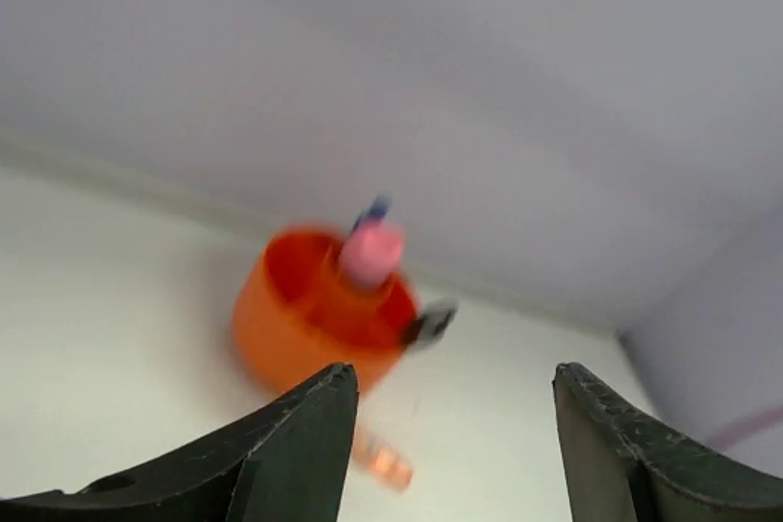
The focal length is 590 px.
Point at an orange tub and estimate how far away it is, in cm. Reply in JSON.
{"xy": [301, 320], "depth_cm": 46.6}
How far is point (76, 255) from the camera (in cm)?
46.5
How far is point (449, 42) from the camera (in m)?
0.548
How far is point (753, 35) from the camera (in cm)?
63.8
